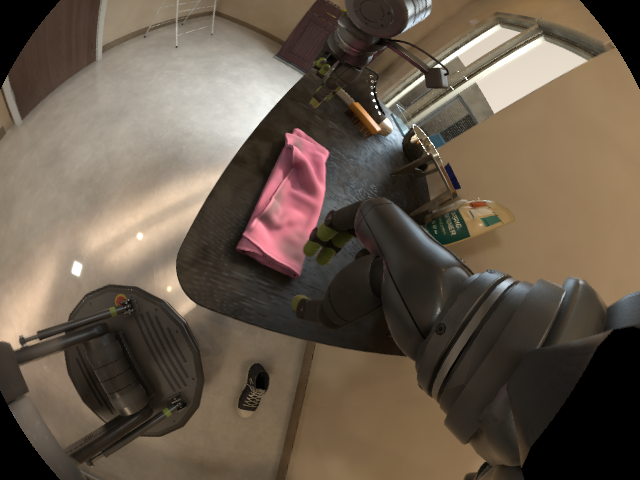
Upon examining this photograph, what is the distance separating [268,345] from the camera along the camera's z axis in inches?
35.33

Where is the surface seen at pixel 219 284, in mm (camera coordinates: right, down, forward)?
(-118, 52, 227)

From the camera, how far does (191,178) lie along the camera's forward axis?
0.926m

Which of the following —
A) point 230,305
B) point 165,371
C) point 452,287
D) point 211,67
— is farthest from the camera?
point 211,67

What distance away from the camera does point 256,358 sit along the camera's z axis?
0.842 meters

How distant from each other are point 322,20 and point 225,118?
5.166ft

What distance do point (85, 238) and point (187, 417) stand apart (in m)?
0.837

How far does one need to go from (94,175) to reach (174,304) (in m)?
0.784

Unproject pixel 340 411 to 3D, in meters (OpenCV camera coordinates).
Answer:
(0.078, 0.653, 0.626)

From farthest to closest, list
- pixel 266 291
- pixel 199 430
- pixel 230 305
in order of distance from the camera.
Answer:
1. pixel 199 430
2. pixel 266 291
3. pixel 230 305

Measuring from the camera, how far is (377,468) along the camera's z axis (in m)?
0.370

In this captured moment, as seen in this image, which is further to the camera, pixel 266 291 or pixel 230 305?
pixel 266 291

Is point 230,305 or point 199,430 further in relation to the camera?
point 199,430

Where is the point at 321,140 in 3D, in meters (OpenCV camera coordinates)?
(0.003, -0.218, 0.432)

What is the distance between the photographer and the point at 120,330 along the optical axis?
0.396m

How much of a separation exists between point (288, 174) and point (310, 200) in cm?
5.6

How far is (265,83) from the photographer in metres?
1.512

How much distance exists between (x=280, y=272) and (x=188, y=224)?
81.3 cm

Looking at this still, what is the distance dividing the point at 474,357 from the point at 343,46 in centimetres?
29.8

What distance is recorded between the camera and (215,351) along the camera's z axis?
751mm

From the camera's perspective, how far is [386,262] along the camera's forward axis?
3.62 inches

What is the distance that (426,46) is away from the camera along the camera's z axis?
1.378 m

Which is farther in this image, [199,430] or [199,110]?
[199,110]
